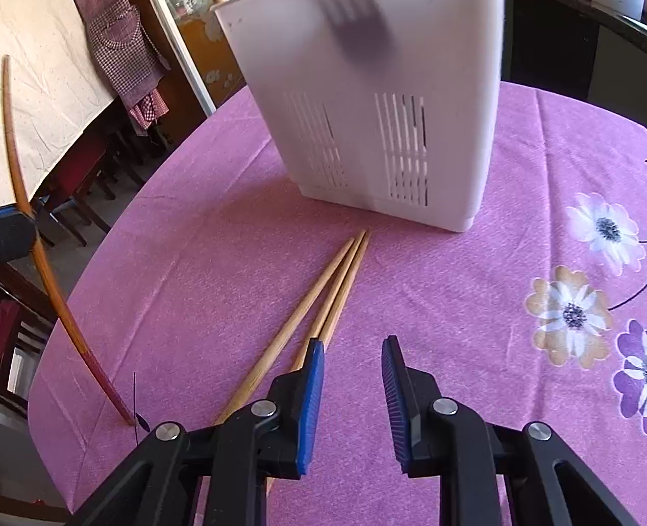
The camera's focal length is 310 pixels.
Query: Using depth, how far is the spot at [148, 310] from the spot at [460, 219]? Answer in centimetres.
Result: ~23.9 centimetres
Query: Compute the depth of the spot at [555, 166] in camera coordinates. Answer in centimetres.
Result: ~20.0 centimetres
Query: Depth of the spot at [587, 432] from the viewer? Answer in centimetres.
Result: ~10.1 centimetres
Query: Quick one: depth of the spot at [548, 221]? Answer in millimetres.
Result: ~176 millimetres
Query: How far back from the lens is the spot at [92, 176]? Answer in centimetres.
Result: ~140.4 centimetres
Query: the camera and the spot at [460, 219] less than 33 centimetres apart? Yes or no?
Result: Yes
